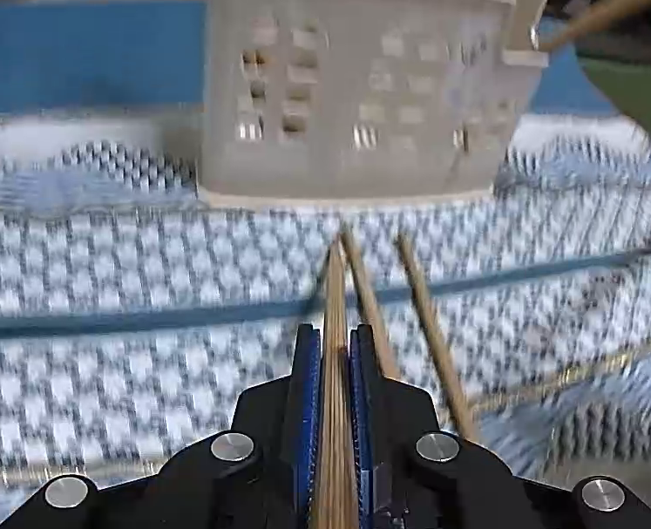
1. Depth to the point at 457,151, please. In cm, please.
30.1 centimetres
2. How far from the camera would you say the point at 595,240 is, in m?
0.334 metres
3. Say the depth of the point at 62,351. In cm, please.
22.2 centimetres
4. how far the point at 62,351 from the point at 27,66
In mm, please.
256 millimetres
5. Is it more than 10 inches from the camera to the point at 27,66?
Yes
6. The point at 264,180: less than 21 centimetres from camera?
No
